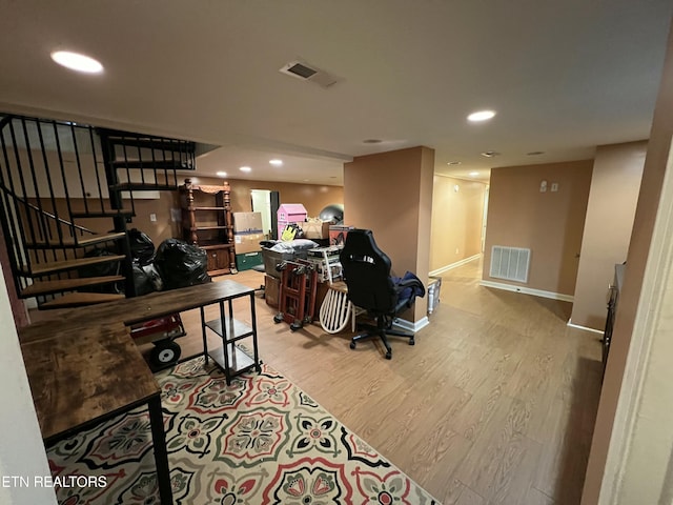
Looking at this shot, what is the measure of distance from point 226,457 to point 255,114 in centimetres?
226

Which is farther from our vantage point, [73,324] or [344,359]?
[344,359]

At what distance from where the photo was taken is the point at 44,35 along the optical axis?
3.36ft

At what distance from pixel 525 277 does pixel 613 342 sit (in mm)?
4514

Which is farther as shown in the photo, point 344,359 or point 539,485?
point 344,359

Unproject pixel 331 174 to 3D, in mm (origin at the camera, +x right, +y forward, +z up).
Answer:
(-95, 5445, 1578)

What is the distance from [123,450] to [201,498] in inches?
27.1

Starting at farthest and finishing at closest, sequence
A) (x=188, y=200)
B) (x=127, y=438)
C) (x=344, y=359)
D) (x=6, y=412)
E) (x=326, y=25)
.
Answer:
1. (x=188, y=200)
2. (x=344, y=359)
3. (x=127, y=438)
4. (x=326, y=25)
5. (x=6, y=412)

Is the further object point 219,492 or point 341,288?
point 341,288

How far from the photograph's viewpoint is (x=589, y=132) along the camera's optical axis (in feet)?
7.81

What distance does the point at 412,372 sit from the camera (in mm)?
2480

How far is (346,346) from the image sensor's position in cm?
294

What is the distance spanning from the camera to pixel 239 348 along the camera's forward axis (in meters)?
2.77

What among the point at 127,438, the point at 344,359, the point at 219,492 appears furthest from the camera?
the point at 344,359

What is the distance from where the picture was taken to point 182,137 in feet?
7.90

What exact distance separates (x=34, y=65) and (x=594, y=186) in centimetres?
471

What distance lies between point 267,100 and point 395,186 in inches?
74.8

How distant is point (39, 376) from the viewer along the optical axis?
119cm

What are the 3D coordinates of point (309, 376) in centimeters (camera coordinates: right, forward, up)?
(-24, 244, -112)

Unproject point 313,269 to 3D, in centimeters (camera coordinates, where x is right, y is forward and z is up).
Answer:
(-28, 337, -22)

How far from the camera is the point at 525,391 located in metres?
2.23

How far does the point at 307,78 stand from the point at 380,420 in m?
2.23

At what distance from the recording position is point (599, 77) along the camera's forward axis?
1.37 metres
